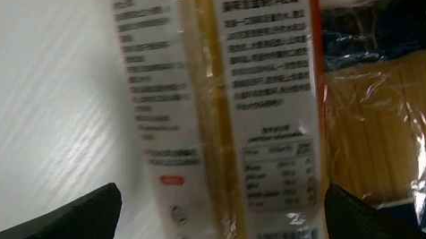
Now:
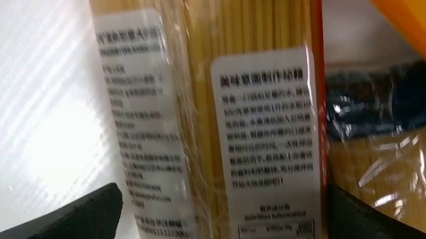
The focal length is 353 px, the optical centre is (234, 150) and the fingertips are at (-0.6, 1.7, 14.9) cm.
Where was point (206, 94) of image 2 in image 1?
[209, 19]
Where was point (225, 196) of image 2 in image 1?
[229, 119]
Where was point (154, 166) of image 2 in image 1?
[162, 97]
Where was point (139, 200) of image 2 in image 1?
[148, 134]
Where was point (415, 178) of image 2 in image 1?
[400, 104]
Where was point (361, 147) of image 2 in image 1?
[349, 76]
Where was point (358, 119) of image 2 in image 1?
[345, 50]
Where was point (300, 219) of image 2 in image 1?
[299, 139]
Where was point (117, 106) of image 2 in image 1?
[127, 41]
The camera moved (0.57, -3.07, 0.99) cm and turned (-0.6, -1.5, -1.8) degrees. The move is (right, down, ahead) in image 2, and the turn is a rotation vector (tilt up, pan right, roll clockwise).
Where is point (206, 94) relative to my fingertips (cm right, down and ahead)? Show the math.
Same point in image 1: (209, 19)
Lens distortion: small
Corrected for the turn = (209, 19) rotated by (0.6, 1.5, 1.8) degrees = (222, 14)
Shift in y = 14 − 94 = -80 px
Pixels from centre = 14 − 150 = -136 px
Depth = (focal length × move down − pixels from centre × move ahead) ÷ shift = (353 × (-3.07) − (-136) × 0.99) ÷ (-80) = (-1083.71 − (-134.64)) ÷ (-80) = -949.07 ÷ (-80) = 11.9 cm
Right of the camera = (x − centre x) × depth ÷ focal length = (206 − 234) × 11.9 ÷ 353 = -0.9 cm
Down from the camera = (y − centre y) × depth ÷ focal length = (94 − 150) × 11.9 ÷ 353 = -1.9 cm
Offset = (right, down, depth) − fingertips = (-0.9, -1.9, 11.9) − (-0.6, 1.7, 14.9) = (-0.3, -3.6, -3.0) cm
Between the fingers? no
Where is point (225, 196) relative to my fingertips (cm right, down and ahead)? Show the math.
Same point in image 1: (229, 119)
Lens distortion: small
Corrected for the turn = (229, 119) rotated by (0.6, 1.5, 1.8) degrees = (239, 115)
Shift in y = 115 − 196 = -81 px
Pixels from centre = 115 − 150 = -35 px
Depth = (focal length × move down − pixels from centre × move ahead) ÷ shift = (353 × (-3.07) − (-35) × 0.99) ÷ (-81) = (-1083.71 − (-34.65)) ÷ (-81) = -1049.06 ÷ (-81) = 13.0 cm
Right of the camera = (x − centre x) × depth ÷ focal length = (225 − 234) × 13.0 ÷ 353 = -0.3 cm
Down from the camera = (y − centre y) × depth ÷ focal length = (196 − 150) × 13.0 ÷ 353 = 1.7 cm
Offset = (right, down, depth) − fingertips = (-0.3, 1.7, 13.0) − (-0.6, 1.7, 14.9) = (0.3, 0.0, -1.9) cm
Between the fingers? maybe
